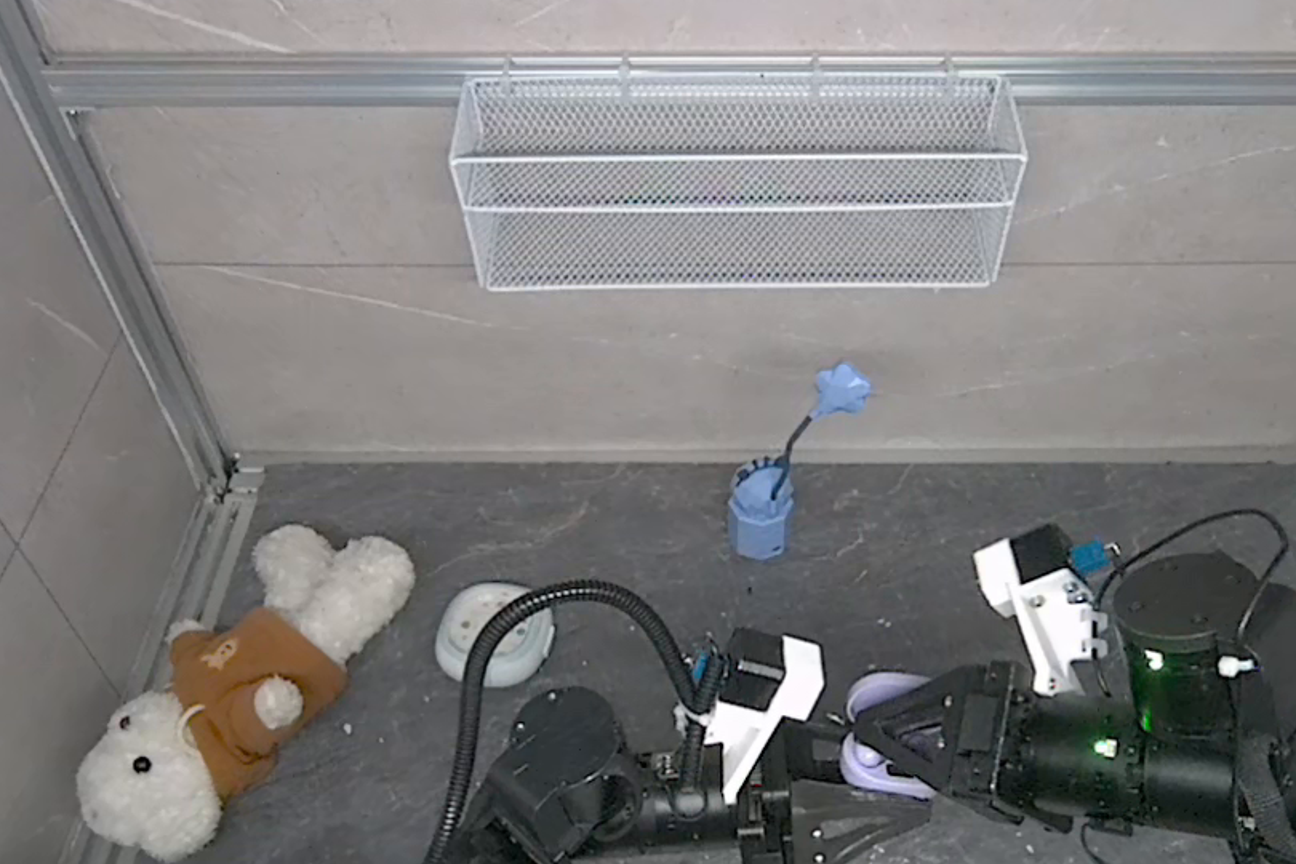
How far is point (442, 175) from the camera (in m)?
0.872
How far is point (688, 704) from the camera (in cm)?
58.6
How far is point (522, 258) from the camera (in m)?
0.980
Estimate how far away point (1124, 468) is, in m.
1.235
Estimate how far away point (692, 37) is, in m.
0.923
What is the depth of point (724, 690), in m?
0.580
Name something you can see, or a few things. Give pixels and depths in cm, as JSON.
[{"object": "white plush bear toy", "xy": [332, 599], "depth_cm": 98.6}, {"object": "white wire mesh basket", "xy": [639, 199], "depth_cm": 89.9}, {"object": "blue cup holder", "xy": [764, 490], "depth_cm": 108.8}]
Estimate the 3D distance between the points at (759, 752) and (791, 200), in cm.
48.4
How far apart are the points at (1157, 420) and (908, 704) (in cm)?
78.1
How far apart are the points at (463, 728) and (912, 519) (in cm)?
71.6
